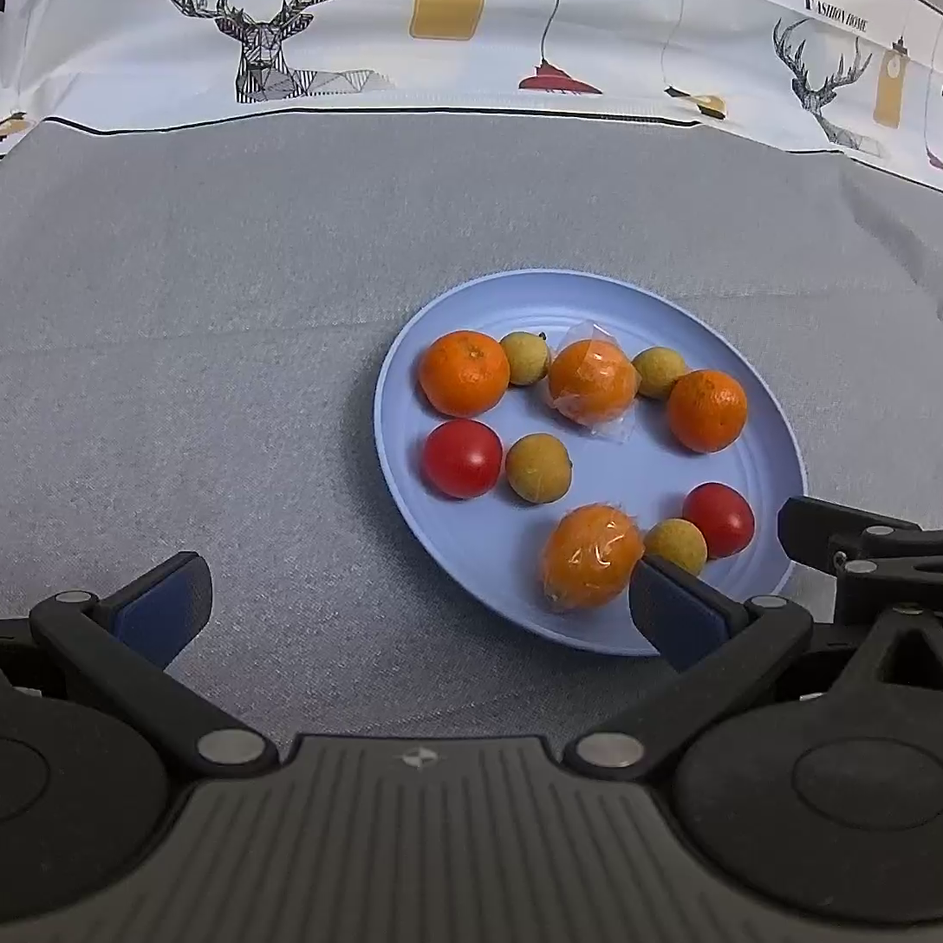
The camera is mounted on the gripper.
The width across the small yellow-brown round fruit @ (536, 464) works out to 1.1 inches.
The breadth of the red tomato @ (464, 455) is about 1.3 inches.
Looking through the camera, the yellow-green round fruit @ (666, 534) is about 9.4 inches away.
